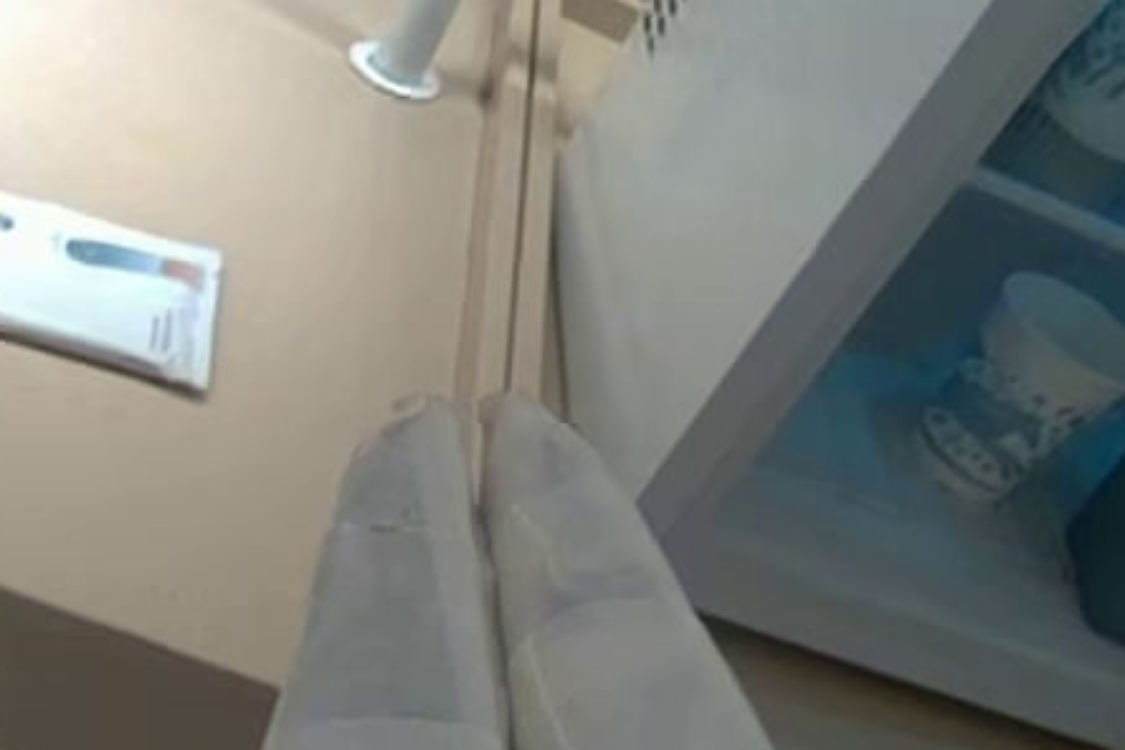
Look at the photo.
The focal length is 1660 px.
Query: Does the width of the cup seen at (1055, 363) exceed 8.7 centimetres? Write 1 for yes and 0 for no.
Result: 0
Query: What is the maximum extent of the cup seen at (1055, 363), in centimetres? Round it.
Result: around 10 centimetres
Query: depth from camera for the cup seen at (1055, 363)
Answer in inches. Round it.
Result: Somewhere near 29 inches.
